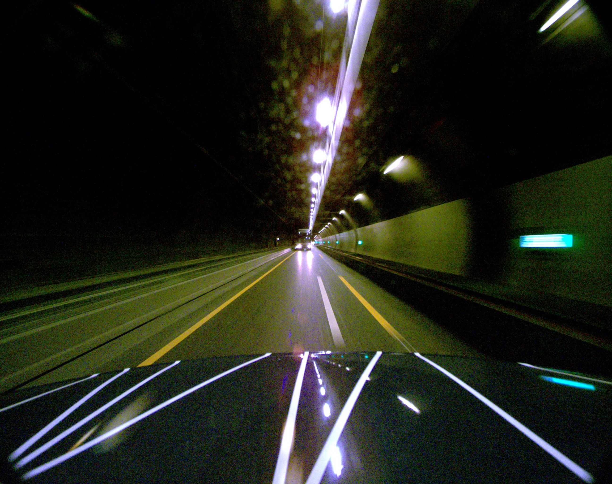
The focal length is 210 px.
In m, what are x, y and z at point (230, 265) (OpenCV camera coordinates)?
(-5.65, 1.56, 15.84)

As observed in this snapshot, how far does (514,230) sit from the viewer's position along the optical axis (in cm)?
631

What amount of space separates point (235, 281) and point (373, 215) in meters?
13.4

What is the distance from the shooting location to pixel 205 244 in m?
22.2

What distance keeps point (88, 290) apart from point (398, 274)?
1298cm

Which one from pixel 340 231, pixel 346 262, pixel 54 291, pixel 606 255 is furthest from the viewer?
pixel 340 231

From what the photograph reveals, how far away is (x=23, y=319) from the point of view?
5.13 m

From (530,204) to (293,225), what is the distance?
72.7 metres

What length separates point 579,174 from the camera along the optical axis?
4.60 meters

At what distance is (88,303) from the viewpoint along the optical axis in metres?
6.50

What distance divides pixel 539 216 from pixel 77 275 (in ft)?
56.5

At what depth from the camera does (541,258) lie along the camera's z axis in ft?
18.2

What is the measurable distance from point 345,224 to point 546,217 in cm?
2622

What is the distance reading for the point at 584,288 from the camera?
462 centimetres

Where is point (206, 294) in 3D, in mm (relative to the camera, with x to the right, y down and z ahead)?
(-3123, 1547, 6664)

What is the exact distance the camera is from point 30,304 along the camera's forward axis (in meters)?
6.50

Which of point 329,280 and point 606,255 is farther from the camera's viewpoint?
point 329,280

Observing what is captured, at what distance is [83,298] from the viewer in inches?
275

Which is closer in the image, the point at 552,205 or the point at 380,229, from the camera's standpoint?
the point at 552,205

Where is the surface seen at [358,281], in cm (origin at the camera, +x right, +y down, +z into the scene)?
(211, 153, 885)

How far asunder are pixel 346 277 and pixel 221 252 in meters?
20.3

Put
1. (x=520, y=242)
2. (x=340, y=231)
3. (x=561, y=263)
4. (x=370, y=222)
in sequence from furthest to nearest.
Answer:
(x=340, y=231) → (x=370, y=222) → (x=520, y=242) → (x=561, y=263)

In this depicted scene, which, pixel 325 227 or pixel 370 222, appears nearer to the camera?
pixel 370 222
